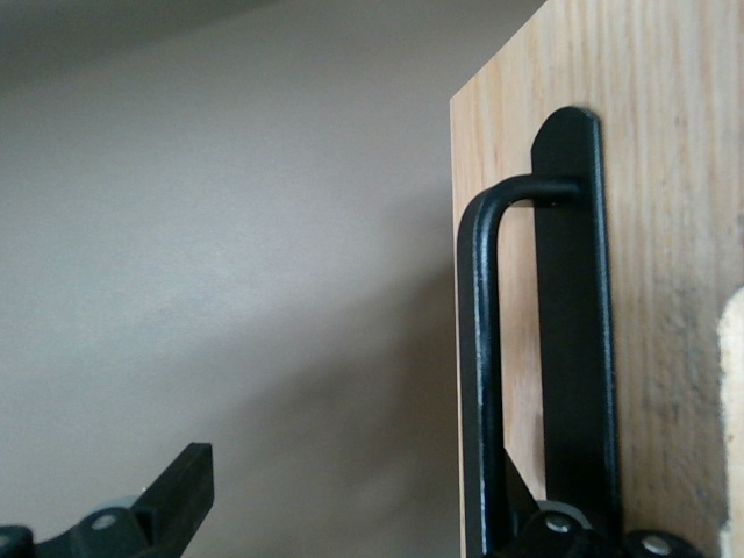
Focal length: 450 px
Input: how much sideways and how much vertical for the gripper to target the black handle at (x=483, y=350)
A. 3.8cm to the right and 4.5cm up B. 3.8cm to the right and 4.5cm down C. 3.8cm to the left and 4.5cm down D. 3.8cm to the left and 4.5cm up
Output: A
